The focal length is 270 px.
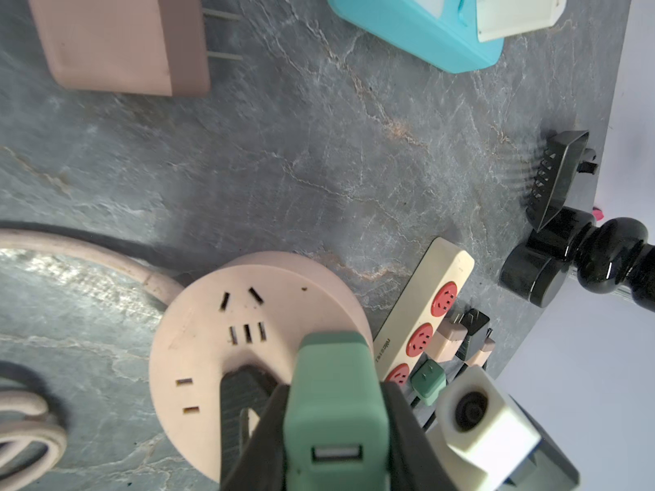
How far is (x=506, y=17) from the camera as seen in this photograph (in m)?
0.14

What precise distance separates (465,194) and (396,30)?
7.21 inches

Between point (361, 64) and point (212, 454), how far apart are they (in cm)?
20.3

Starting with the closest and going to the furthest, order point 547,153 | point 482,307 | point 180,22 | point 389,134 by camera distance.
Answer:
point 180,22 < point 389,134 < point 547,153 < point 482,307

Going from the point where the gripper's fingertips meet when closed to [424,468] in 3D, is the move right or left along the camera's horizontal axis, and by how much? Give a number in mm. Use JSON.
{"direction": "right", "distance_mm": 21}

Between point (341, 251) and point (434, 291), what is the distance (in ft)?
0.35

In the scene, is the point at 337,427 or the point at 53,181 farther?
the point at 53,181

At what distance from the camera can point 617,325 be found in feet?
2.02

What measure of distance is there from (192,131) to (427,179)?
180mm

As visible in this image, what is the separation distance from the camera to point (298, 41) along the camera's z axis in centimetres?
13.8

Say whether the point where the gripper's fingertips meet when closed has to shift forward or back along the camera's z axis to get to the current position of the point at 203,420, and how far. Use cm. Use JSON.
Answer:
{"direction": "forward", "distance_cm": 2.3}

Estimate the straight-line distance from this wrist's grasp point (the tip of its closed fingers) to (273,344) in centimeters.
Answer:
2.8

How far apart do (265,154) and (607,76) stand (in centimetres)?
48.2

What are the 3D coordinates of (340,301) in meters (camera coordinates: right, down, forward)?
(0.005, 0.020, 0.104)

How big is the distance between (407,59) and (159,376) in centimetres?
21.3

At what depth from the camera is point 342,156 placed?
0.18 meters

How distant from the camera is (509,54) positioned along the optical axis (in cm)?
23.0

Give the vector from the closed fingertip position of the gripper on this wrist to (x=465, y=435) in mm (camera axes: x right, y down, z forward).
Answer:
(54, 22, 15)

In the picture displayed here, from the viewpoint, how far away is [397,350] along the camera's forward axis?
26.1 centimetres

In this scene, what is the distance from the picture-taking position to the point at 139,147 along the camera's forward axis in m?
0.12

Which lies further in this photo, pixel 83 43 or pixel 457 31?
pixel 457 31

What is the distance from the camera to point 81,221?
11.9 cm

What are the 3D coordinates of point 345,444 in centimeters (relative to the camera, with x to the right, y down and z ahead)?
(0.4, 4.5, 6.6)

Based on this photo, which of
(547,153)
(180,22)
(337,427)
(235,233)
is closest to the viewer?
(337,427)

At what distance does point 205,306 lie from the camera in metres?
0.11

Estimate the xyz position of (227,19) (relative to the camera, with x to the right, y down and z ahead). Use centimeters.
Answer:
(-4.3, -9.2, 11.9)

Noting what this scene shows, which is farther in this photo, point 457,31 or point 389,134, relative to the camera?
point 389,134
